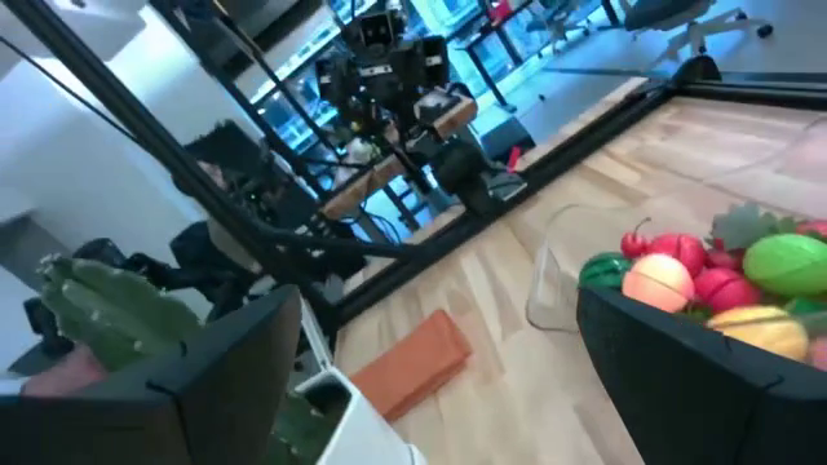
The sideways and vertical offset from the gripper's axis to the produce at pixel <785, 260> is 0.26 metres right and 0.07 metres down.
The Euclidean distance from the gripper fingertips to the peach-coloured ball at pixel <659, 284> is 0.29 metres.
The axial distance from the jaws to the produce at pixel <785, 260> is 0.18 metres.
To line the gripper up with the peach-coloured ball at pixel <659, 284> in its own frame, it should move 0.19 metres right and 0.10 metres down.
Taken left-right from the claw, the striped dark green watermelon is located 0.17 metres right.
